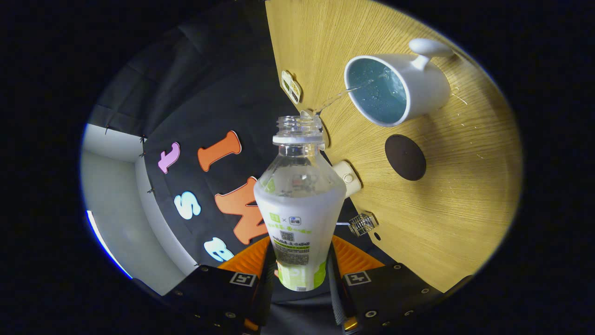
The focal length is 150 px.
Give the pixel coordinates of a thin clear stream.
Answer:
(337,98)

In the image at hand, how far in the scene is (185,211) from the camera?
786mm

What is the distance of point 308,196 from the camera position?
0.08 metres

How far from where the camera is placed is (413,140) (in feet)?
0.65

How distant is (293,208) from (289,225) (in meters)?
0.02

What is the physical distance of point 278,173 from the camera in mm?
88

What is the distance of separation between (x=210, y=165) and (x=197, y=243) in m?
0.65

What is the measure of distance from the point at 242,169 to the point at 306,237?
0.78 meters

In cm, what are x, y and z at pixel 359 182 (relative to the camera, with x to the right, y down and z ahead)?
(18.9, 3.2, 47.6)

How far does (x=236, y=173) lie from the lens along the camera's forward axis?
2.582ft

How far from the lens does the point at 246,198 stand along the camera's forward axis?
0.77 m

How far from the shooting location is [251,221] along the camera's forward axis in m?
0.76

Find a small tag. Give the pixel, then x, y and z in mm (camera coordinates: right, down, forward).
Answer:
(242, 279), at (-35, 72, 64)

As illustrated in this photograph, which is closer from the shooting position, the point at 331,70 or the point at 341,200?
the point at 341,200

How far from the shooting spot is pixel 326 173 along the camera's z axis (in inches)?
3.59

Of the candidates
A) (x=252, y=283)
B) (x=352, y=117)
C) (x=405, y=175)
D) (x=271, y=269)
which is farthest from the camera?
(x=352, y=117)

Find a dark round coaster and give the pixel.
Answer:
(406,157)

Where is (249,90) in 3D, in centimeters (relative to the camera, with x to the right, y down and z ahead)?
(-33.5, -61.0, 80.4)

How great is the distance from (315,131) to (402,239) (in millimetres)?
534

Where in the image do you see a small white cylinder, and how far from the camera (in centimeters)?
[348,177], 46.7 centimeters

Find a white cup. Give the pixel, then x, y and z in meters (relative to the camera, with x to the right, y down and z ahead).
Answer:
(397, 88), at (0.122, -0.124, 0.135)

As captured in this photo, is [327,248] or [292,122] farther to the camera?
[327,248]

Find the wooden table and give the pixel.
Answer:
[465,195]
